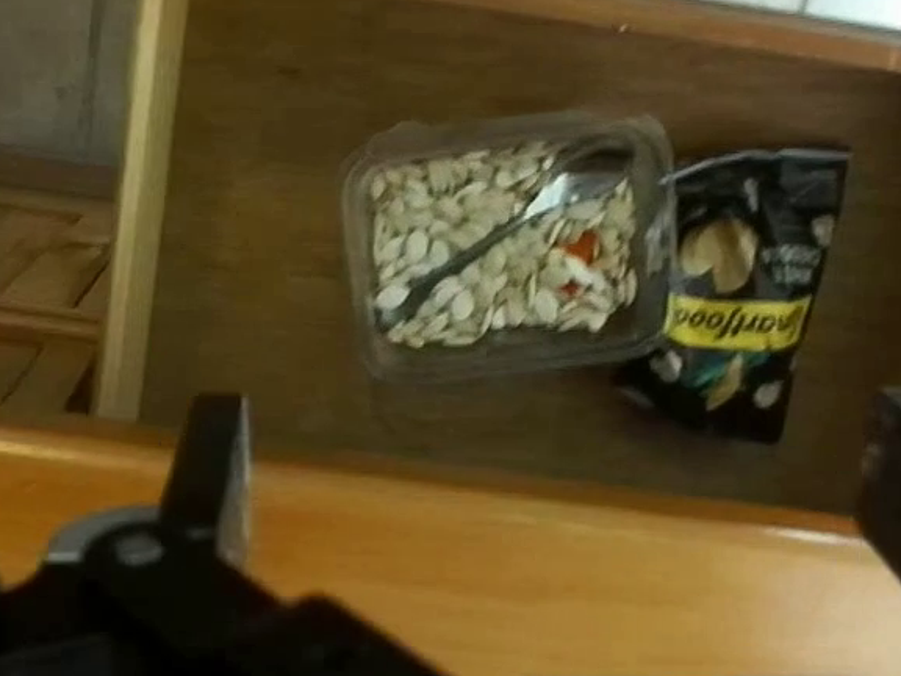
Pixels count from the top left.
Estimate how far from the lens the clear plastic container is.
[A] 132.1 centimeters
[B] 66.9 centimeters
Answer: B
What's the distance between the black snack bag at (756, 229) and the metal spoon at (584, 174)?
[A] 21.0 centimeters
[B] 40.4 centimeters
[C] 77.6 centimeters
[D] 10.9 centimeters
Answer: D
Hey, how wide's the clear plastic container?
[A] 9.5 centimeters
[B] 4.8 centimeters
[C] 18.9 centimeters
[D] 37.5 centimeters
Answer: C
